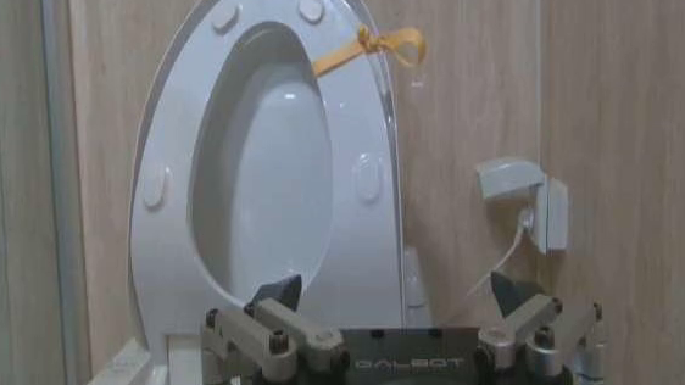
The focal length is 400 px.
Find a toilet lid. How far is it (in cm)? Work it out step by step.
Location: (266, 171)
Endpoints: (136, 158), (395, 144)
Apparent span = √((395 - 136)² + (158 - 144)²) = 259 px
Real span ≈ 37.2 cm
Distance = focal length · real span / apparent span = 400 · 37.2 / 259 = 57.5 cm
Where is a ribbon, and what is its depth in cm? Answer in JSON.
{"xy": [385, 43], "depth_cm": 54.8}
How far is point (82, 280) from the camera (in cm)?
86.1
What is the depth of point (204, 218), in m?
0.571
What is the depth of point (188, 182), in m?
0.538
